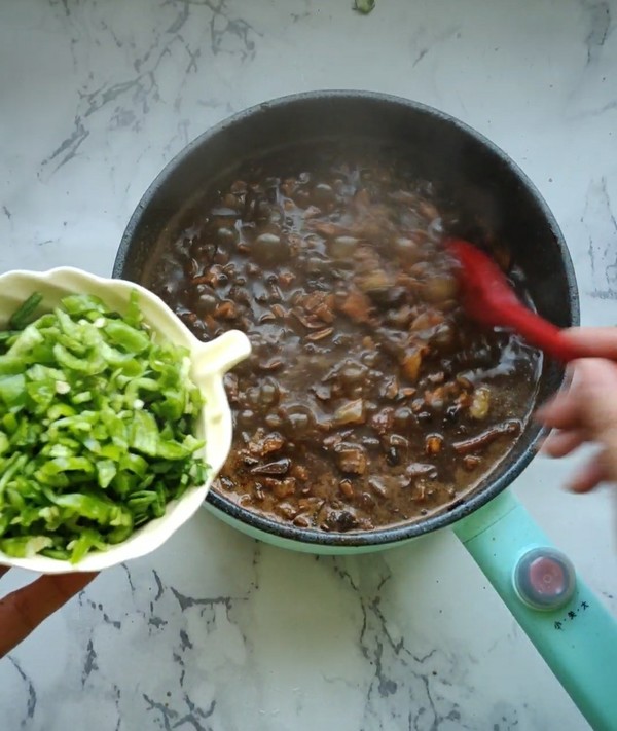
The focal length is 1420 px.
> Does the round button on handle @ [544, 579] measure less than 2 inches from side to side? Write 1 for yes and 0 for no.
1
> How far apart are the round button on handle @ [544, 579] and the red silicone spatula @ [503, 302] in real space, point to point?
Approx. 5.1 inches
